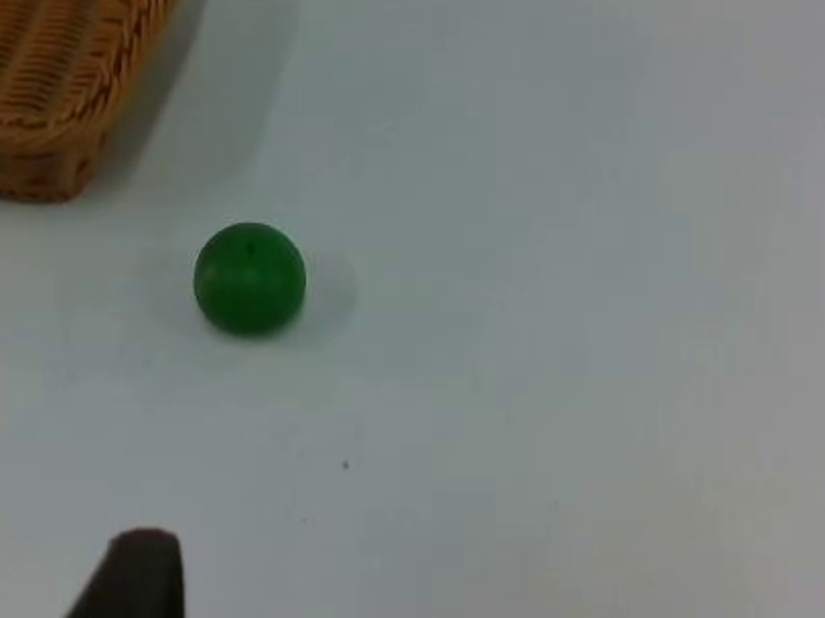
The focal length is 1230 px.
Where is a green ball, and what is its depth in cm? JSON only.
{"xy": [248, 278], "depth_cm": 45.5}
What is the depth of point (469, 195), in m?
0.52
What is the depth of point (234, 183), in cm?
53.4
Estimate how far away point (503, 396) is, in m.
0.45
